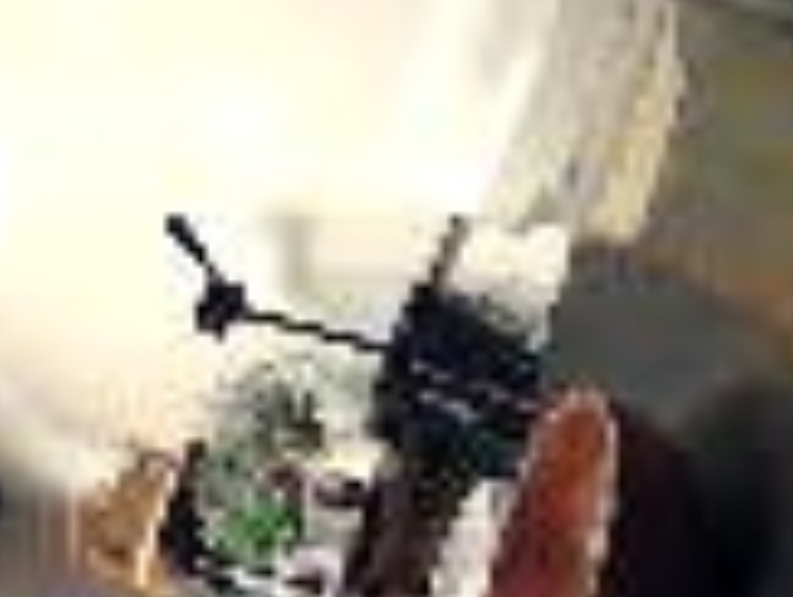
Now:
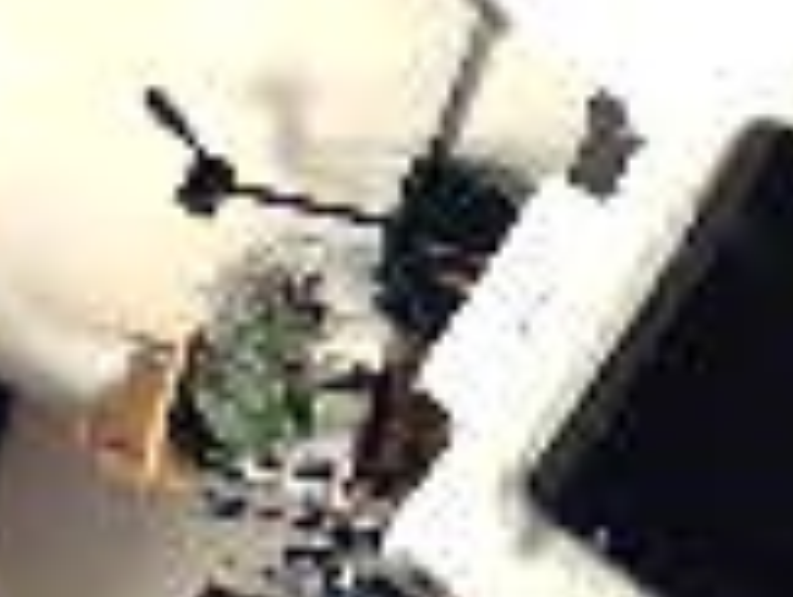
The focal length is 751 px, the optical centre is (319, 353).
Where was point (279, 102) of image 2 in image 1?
[286, 236]
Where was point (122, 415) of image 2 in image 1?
[113, 519]
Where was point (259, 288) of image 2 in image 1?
[258, 403]
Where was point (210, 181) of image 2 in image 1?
[223, 303]
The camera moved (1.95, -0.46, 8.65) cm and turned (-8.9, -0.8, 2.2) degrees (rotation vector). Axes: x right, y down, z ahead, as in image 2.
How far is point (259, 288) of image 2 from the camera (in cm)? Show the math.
Same point in image 1: (258, 403)
Lens distortion: small
With the camera's turn undone = (258, 403) rotated by (8.9, 0.8, -2.2) degrees = (268, 288)
Shift in x = 268 - 259 = 9 px, too small to triangulate
Depth ~ 166.8 cm
